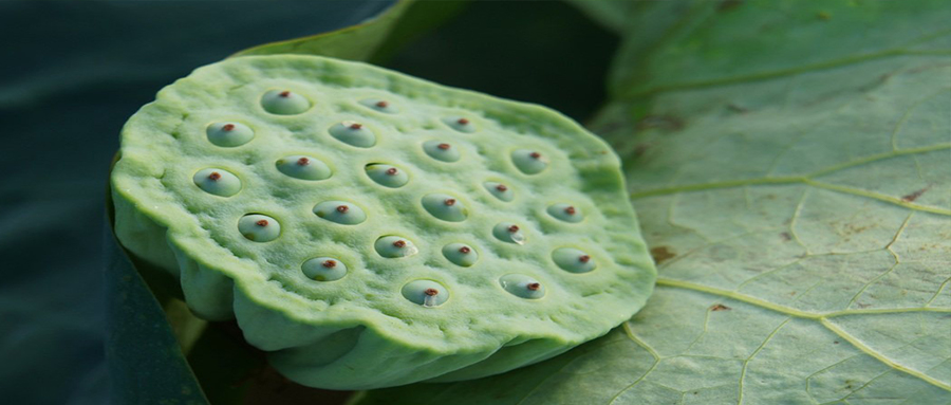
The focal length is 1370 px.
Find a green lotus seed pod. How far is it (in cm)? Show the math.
Position in the image: (377, 223)
Opposite edges: (115, 168), (652, 274)
Span in the image = √((652 - 115)² + (274 - 168)²) = 547 px
Physical span ≈ 10.0 cm
Distance from the camera = focal length × physical span / span in the image = 1370 × 10.0 / 547 = 25.0 cm
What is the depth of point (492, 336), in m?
0.24
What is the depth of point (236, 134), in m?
0.25
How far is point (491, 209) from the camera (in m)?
0.27
